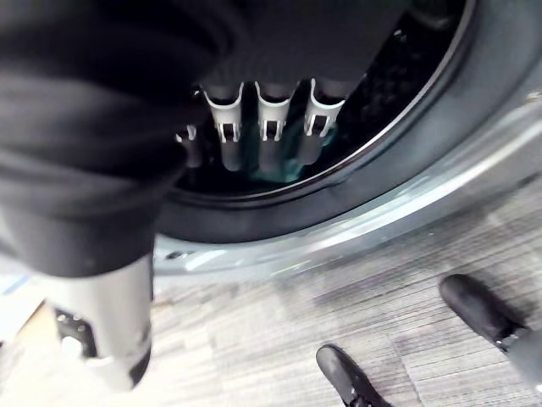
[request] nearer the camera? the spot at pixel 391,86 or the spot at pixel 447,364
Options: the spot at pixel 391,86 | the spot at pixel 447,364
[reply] the spot at pixel 391,86
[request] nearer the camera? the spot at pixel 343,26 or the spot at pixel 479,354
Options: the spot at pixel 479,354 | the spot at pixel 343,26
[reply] the spot at pixel 343,26
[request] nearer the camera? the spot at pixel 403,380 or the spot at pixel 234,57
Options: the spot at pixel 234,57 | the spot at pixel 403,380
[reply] the spot at pixel 234,57
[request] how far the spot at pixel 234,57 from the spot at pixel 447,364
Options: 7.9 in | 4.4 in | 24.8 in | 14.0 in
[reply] 24.8 in
